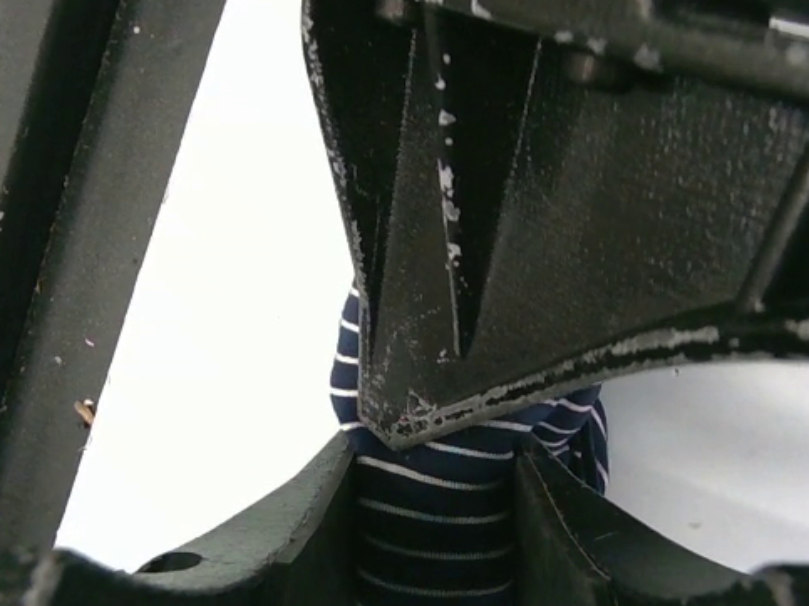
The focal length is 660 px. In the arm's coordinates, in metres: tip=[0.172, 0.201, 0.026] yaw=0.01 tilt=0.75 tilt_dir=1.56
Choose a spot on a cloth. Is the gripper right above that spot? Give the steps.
Cloth: at (436, 531)
Going straight down, the gripper lands at: (436, 441)
Error right in the image ≈ -0.001 m
Error up in the image ≈ -0.010 m
Image right, in the arm's axes = (cos(yaw), sin(yaw)) = (cos(0.01), sin(0.01)) = (1.000, 0.010)
Image up, in the arm's axes = (-sin(yaw), cos(yaw)) = (-0.010, 1.000)
Move = error right * image right + error up * image up = -0.001 * (1.000, 0.010) + (-0.010) * (-0.010, 1.000) = (-0.001, -0.010) m
Target = tip + move = (0.172, 0.201) + (-0.001, -0.010) = (0.171, 0.191) m
Distance to move = sqrt((-0.001)^2 + (-0.010)^2) = 0.010 m
Lined up (within 0.02 m)? 0.010 < 0.02, so yes
